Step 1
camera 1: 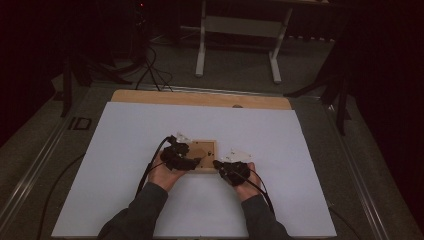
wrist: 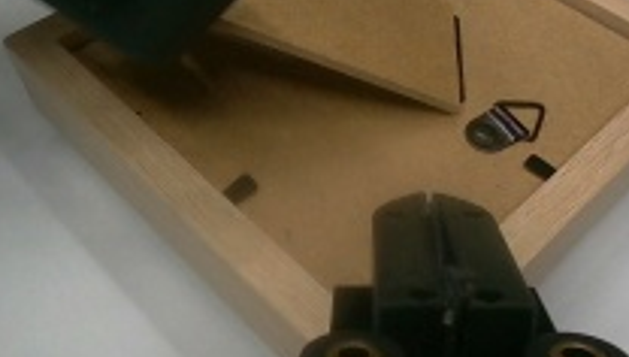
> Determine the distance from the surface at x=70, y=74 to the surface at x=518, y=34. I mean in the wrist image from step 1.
around 0.105 m
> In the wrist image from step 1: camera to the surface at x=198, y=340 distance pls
around 0.141 m
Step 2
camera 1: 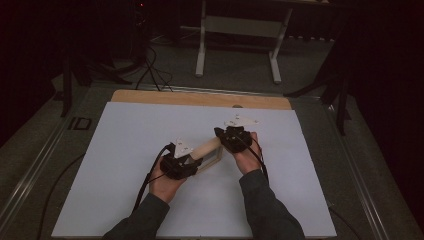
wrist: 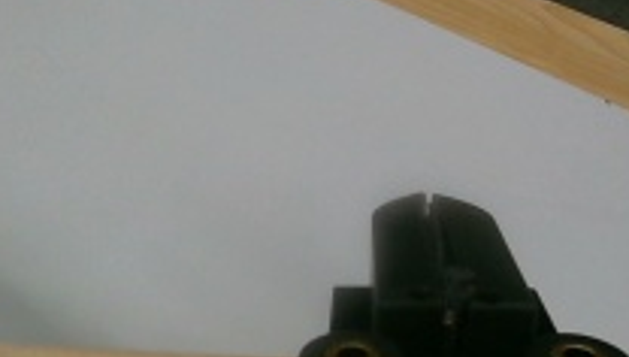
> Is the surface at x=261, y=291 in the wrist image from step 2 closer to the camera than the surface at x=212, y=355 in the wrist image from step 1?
no
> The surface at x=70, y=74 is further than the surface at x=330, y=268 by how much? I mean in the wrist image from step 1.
around 0.032 m
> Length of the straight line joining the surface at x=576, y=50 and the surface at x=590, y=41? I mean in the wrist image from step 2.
around 0.015 m
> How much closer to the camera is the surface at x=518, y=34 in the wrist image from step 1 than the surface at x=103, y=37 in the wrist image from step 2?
0.220 m
